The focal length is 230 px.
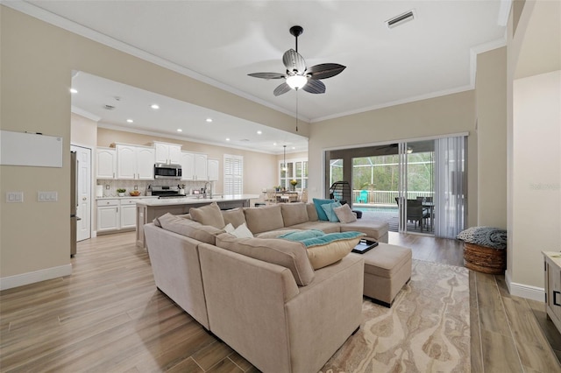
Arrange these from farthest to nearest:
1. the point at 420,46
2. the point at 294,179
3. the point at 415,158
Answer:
the point at 294,179 → the point at 415,158 → the point at 420,46

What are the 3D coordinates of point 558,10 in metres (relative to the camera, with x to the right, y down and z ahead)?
(2.05, -1.29, 1.69)

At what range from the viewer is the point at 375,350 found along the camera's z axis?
5.40ft

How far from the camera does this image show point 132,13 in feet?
8.78

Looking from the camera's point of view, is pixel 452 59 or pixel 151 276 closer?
pixel 151 276

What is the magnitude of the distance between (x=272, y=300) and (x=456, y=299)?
228 centimetres

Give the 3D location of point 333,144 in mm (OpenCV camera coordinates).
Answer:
(1508, -1184, 6527)

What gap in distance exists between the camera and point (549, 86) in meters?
2.36

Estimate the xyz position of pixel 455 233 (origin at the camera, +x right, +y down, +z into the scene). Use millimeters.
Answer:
(3692, 990, 4848)

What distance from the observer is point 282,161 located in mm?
10961

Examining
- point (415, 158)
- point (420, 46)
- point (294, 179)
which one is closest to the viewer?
point (420, 46)

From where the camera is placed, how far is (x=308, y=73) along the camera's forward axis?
9.55 feet

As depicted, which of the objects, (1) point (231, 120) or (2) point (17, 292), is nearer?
(2) point (17, 292)

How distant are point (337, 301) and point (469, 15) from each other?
141 inches

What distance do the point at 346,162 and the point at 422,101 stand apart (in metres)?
3.02

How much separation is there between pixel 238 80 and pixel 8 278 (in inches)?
165

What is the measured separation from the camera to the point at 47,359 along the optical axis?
1.57 metres

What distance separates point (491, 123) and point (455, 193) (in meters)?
2.09

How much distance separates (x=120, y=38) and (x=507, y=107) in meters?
5.12

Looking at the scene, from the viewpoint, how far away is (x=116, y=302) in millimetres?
2326

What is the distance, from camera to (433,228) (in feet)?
17.3

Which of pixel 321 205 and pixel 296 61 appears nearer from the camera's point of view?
pixel 296 61

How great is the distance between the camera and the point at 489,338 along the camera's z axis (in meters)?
1.80
